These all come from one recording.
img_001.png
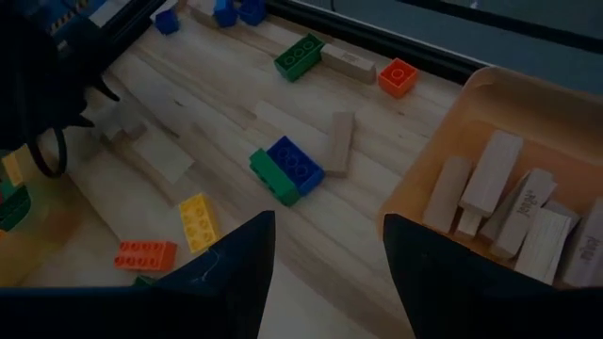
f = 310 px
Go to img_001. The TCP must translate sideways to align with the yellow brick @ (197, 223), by 13cm to the left.
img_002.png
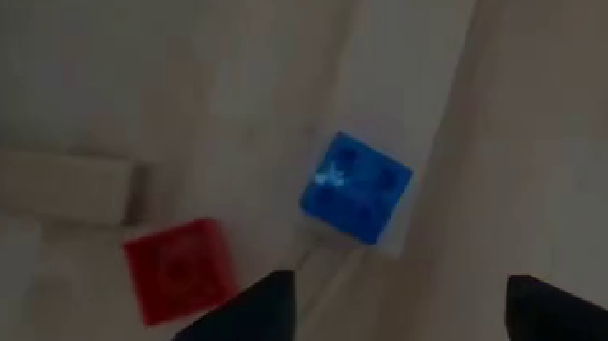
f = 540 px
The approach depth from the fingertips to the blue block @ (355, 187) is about 9cm.
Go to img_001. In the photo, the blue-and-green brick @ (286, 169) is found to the left of the gripper.
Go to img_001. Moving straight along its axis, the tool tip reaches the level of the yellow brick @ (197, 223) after 20cm.
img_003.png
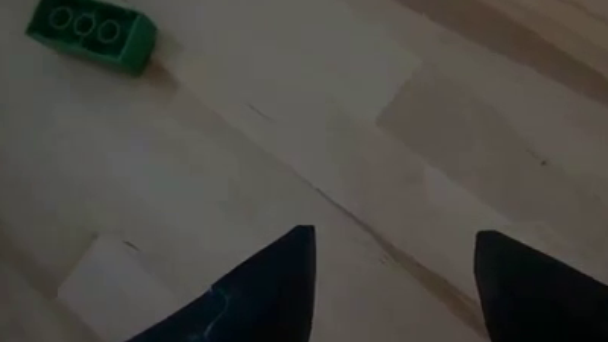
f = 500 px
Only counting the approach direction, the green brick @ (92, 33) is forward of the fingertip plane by 18cm.
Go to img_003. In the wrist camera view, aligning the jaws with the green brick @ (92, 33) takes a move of 16cm to the left and 3cm up.
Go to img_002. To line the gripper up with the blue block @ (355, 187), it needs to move 1cm to the left.
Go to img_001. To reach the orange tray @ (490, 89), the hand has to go right.
